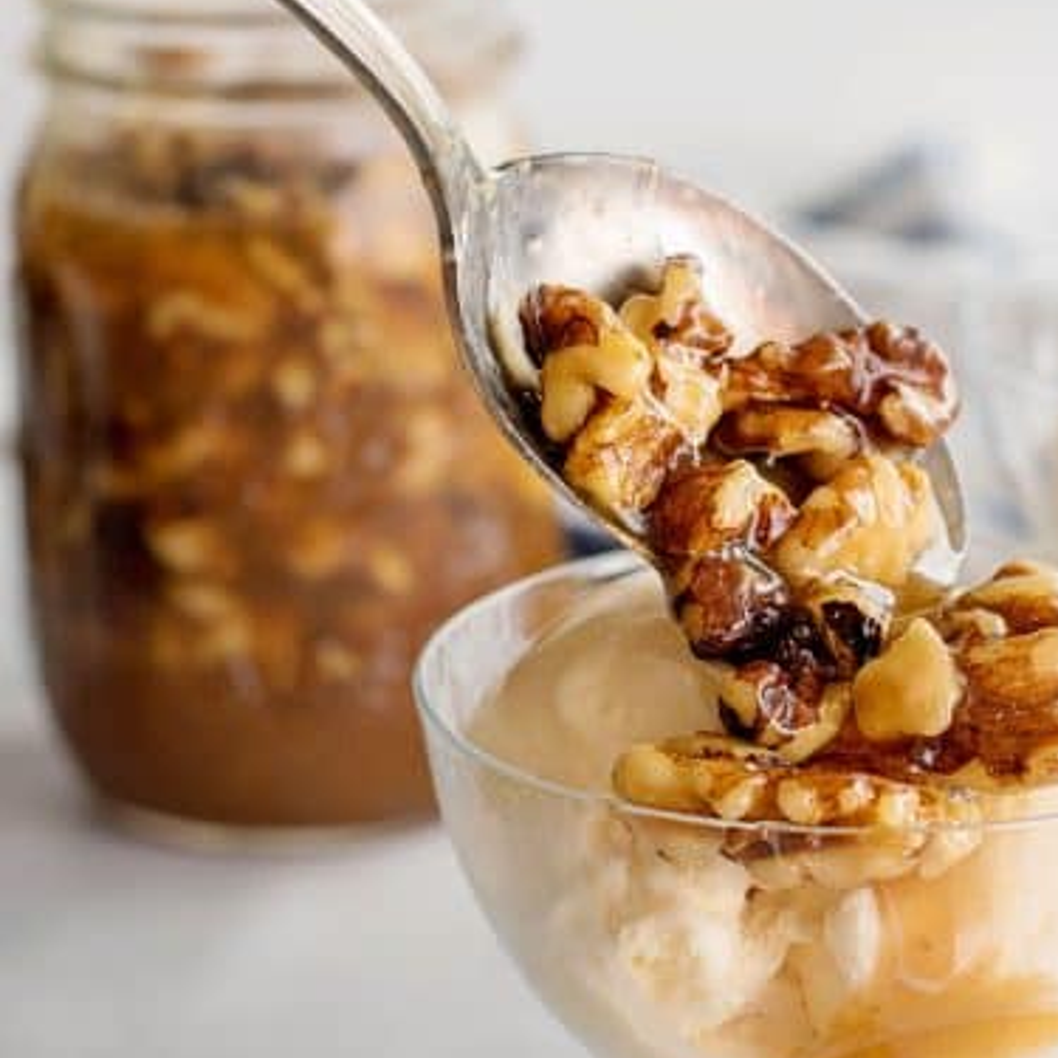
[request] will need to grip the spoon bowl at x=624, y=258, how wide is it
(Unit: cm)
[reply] roughly 3.8 cm
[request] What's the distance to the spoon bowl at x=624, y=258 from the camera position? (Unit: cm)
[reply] I'd say 53.0 cm.
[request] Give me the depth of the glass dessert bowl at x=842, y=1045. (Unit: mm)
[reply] Close to 484 mm.
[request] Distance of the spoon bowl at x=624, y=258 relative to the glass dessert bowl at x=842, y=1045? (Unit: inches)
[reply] Roughly 3.8 in in a straight line.
